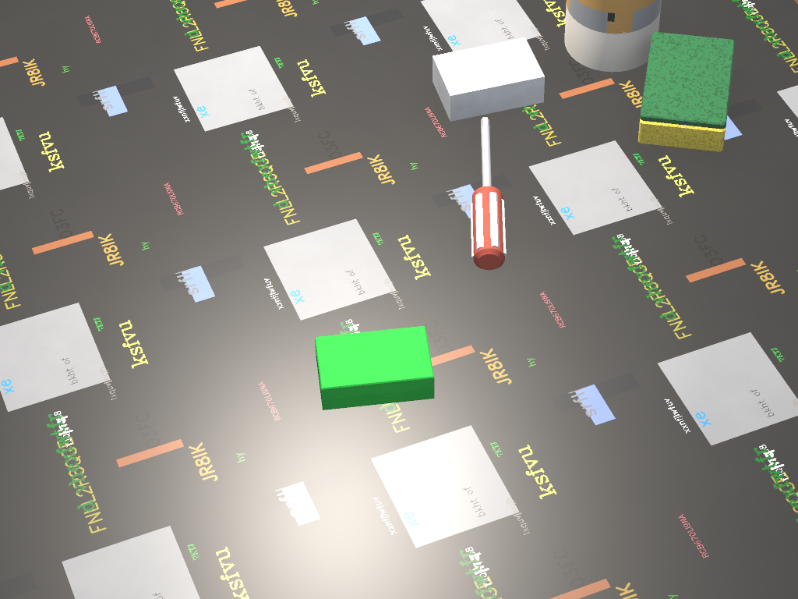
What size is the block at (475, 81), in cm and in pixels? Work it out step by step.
Real size ~ 8.3 cm
Edges: (436, 89), (540, 69)
Apparent size = sqrt((540 - 436)**2 + (89 - 69)**2) = 106 px
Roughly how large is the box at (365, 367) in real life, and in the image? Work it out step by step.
Real size ~ 7.9 cm
Edges: (317, 373), (431, 361)
Apparent size = sqrt((431 - 317)**2 + (373 - 361)**2) = 115 px
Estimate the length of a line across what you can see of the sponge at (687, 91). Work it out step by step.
Real size ~ 6.5 cm
Edges: (644, 87), (729, 96)
Apparent size = sqrt((729 - 644)**2 + (96 - 87)**2) = 85 px
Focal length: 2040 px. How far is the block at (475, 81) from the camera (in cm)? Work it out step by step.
Depth = focal length * real size / apparent size = 2040 * 8.3 / 106 = 159.7 cm
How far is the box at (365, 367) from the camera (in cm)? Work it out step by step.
Depth = focal length * real size / apparent size = 2040 * 7.9 / 115 = 140.1 cm
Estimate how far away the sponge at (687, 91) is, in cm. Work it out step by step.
Depth = focal length * real size / apparent size = 2040 * 6.5 / 85 = 156.0 cm
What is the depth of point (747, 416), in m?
1.407
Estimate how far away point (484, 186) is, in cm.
154.3
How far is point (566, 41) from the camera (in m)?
1.667
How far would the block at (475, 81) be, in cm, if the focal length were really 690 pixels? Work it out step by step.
Depth = focal length * real size / apparent size = 690 * 8.3 / 106 = 54.0 cm
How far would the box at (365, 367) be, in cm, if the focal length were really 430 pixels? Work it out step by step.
Depth = focal length * real size / apparent size = 430 * 7.9 / 115 = 29.5 cm
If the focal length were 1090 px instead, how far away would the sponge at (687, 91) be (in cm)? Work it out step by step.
Depth = focal length * real size / apparent size = 1090 * 6.5 / 85 = 83.4 cm
